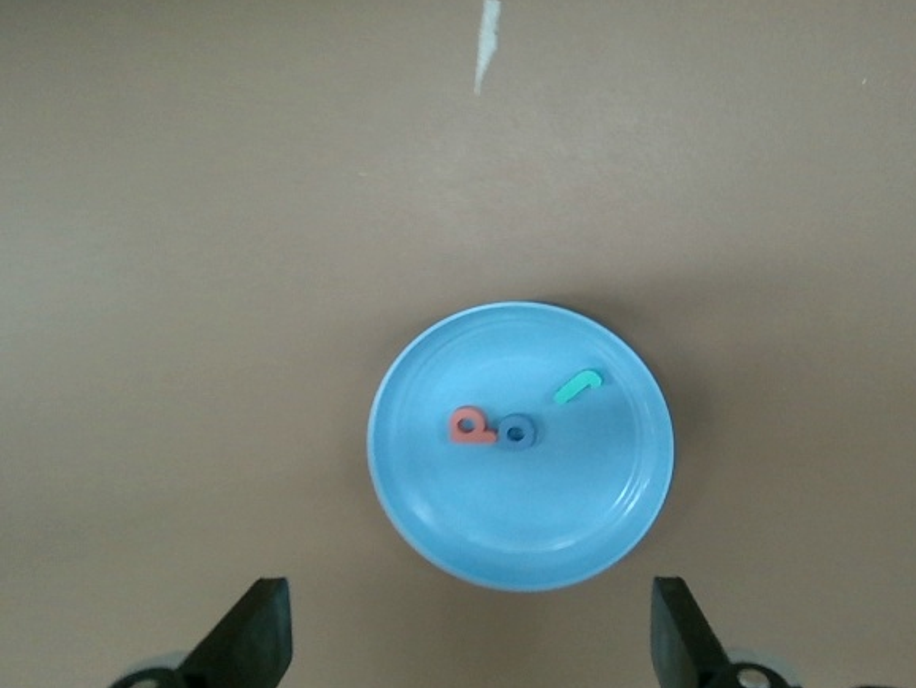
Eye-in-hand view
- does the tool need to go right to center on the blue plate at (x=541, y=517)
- yes
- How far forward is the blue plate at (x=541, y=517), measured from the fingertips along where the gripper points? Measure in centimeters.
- The blue plate at (x=541, y=517): 25.2 centimeters.
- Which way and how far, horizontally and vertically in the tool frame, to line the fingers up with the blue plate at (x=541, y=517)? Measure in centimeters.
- Move the gripper 3.0 centimeters to the right and 6.9 centimeters down.
